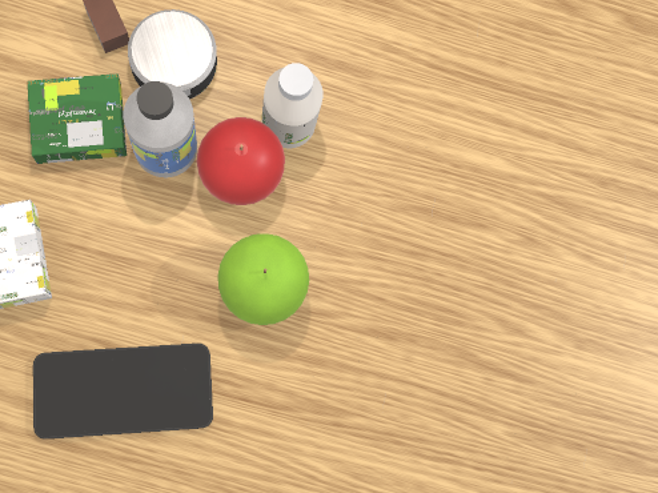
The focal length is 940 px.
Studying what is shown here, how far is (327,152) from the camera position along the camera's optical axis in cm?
92.5

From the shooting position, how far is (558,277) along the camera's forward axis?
92.3 cm

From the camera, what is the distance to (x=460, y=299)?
90.9cm

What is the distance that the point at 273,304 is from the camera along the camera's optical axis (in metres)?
0.82

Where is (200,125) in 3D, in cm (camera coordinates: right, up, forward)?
(-12.6, 11.8, 91.8)

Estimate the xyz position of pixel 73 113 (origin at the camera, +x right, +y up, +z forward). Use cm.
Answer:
(-24.1, 12.5, 87.8)

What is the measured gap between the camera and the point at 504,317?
0.91 meters

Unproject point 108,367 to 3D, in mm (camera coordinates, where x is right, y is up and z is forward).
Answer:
(-202, -110, 854)

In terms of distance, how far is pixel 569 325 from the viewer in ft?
3.00

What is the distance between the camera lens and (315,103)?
2.763 ft

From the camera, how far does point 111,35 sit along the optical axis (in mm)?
900

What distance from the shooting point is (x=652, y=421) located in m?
0.90
